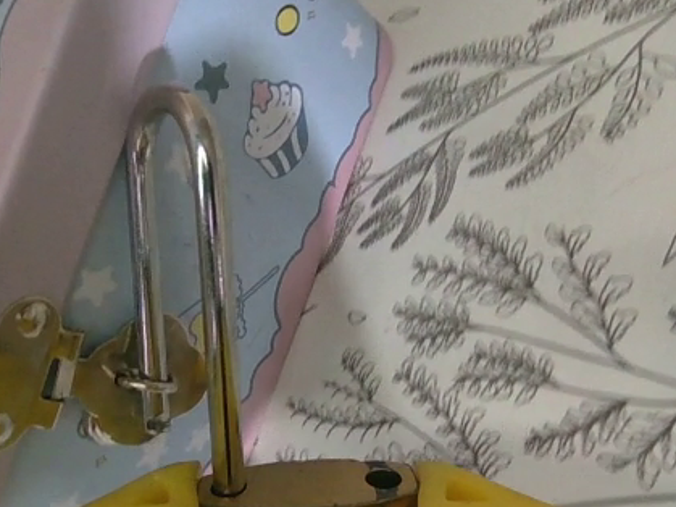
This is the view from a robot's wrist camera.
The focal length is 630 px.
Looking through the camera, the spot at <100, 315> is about 0.093 meters away.
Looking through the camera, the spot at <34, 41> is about 0.078 meters away.
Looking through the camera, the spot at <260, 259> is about 0.123 meters away.
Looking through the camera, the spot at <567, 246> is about 0.113 meters away.
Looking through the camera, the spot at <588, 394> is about 0.106 meters away.
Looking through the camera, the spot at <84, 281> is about 0.089 meters away.
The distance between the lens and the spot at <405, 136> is 0.135 meters.
